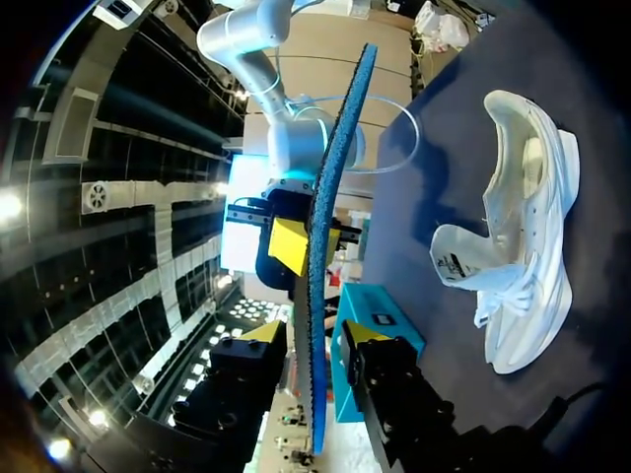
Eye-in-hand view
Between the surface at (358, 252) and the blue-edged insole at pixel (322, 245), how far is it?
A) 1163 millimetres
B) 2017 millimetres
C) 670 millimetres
B
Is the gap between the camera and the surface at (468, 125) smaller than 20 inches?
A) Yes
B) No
A
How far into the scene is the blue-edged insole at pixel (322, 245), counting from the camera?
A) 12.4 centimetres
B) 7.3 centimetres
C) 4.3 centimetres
B
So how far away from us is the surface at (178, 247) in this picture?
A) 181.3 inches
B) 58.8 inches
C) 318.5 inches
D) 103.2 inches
A
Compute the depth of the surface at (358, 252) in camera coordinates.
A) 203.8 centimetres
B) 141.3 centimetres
A
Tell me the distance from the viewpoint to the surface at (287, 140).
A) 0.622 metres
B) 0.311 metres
B
